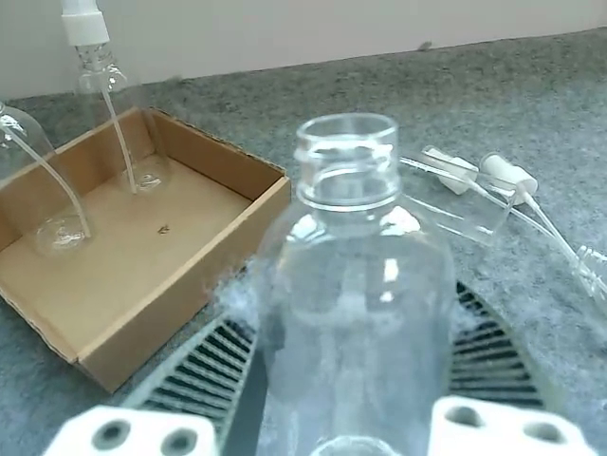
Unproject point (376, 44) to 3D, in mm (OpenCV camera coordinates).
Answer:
(76, -190, 447)

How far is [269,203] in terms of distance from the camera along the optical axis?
259mm

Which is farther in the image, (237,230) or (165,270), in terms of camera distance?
(165,270)

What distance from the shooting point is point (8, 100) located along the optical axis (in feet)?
1.373

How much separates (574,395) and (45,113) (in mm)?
458

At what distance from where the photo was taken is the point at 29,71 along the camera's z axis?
0.403m

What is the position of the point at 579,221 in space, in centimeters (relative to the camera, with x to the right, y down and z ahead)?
(18.5, -0.3, 28.8)

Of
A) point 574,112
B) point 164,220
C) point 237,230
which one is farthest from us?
point 574,112

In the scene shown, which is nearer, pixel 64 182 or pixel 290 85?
pixel 64 182

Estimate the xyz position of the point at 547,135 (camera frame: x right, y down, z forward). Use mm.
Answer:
(201, -75, 354)

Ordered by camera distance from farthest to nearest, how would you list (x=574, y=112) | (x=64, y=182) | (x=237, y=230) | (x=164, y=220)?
(x=574, y=112) > (x=164, y=220) > (x=64, y=182) > (x=237, y=230)

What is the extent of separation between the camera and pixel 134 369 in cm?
22.2

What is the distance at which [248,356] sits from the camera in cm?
10.5

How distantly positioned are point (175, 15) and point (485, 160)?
298 mm

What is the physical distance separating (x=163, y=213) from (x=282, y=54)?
0.736 ft

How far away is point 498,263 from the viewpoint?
0.877 ft

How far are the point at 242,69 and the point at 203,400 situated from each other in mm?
402

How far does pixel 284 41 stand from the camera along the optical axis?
0.426 m

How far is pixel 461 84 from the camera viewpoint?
40.9 centimetres

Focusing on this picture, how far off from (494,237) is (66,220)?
0.290 metres

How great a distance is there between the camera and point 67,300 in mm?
256

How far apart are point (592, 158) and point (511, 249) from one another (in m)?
0.127

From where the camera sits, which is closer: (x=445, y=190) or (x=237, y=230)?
(x=237, y=230)
